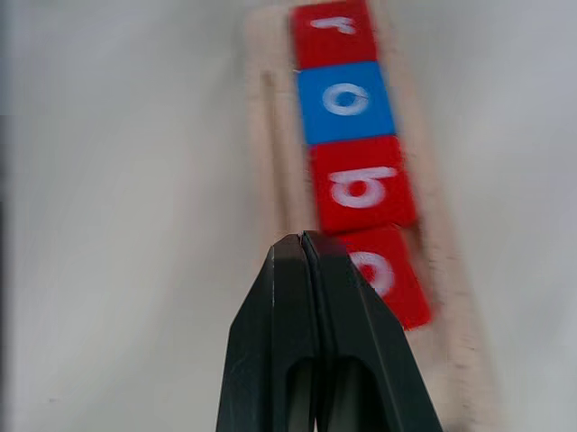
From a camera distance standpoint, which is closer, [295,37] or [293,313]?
[293,313]

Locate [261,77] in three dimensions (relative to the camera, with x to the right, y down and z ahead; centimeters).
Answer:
(-0.8, -5.1, 13.1)

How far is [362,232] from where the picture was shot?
10.5 centimetres

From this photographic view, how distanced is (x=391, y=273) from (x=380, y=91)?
0.060 metres

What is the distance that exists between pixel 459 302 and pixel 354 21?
0.102m

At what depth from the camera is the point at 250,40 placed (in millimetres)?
137

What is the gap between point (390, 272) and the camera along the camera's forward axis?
102mm

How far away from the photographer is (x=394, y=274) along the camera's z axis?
10.1 cm

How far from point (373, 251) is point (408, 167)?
0.030 m

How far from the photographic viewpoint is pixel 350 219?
0.348ft

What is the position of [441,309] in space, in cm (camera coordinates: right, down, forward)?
(4.6, 2.7, 10.3)

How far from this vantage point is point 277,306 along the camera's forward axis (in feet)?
0.209

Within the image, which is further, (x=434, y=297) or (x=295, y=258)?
(x=434, y=297)

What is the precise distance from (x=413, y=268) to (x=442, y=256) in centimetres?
1.1

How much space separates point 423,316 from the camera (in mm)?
98

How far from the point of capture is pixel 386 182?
0.354 feet

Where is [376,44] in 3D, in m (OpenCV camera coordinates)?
(0.033, -0.060, 0.124)

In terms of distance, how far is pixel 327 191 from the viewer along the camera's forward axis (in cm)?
10.9

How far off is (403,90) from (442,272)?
0.206ft

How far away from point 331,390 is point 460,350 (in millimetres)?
58
